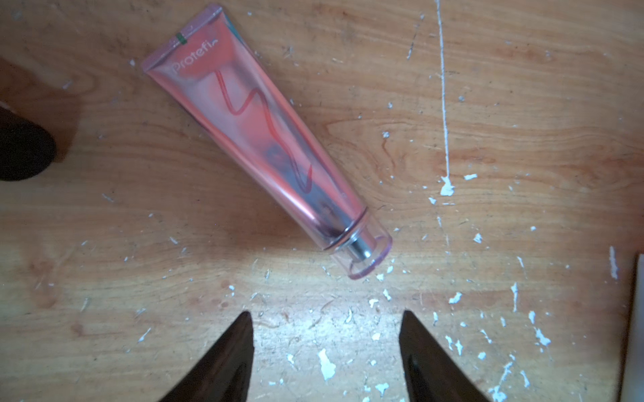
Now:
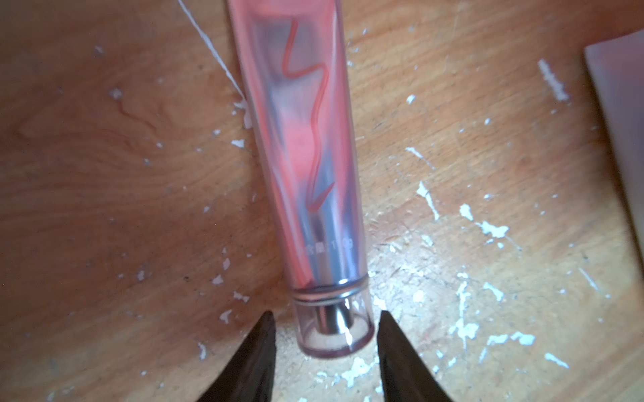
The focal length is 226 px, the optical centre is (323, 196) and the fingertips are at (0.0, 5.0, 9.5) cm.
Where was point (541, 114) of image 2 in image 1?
[598, 279]
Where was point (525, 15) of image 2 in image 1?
[614, 214]
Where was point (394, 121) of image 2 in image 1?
[519, 236]
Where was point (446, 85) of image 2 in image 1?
[554, 231]
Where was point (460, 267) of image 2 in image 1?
[513, 351]
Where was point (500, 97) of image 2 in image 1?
[580, 255]
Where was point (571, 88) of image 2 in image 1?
[620, 273]
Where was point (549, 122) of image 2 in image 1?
[601, 287]
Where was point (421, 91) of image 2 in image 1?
[540, 227]
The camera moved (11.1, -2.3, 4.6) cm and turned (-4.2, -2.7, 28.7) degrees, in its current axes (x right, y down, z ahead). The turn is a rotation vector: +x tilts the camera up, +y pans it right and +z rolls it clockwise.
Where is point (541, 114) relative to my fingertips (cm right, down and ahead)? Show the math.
Same point in image 1: (598, 279)
Lens distortion: small
Without the rotation = (598, 279) rotated by (4.2, 2.7, -28.7) degrees = (628, 114)
Disparity in x = 628 - 541 = 87 px
Pixels from centre = 628 - 323 = 305 px
Depth = (focal length × move right - pixels from centre × move ahead) / disparity = (226 × 11.1 - 305 × 4.6) / 87 = (2508.6 - 1403) / 87 = 1105.6 / 87 = 12.7 cm
Right of the camera ≈ 12.3 cm
Down from the camera ≈ -4.4 cm
Offset = (right, down, depth) - fingertips = (12.3, -4.4, 12.7) - (0.0, 5.0, 9.5) = (12.3, -9.4, 3.2) cm
Between the fingers? no
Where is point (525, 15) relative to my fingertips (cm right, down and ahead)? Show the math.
Same point in image 1: (614, 214)
Lens distortion: small
Without the rotation = (614, 214) rotated by (4.2, 2.7, -28.7) degrees = (616, 42)
Disparity in x = 616 - 525 = 91 px
Pixels from centre = 616 - 323 = 293 px
Depth = (focal length × move right - pixels from centre × move ahead) / disparity = (226 × 11.1 - 293 × 4.6) / 91 = (2508.6 - 1347.8) / 91 = 1160.8 / 91 = 12.8 cm
Right of the camera ≈ 11.5 cm
Down from the camera ≈ -9.7 cm
Offset = (right, down, depth) - fingertips = (11.5, -9.7, 12.8) - (0.0, 5.0, 9.5) = (11.5, -14.7, 3.3) cm
Between the fingers? no
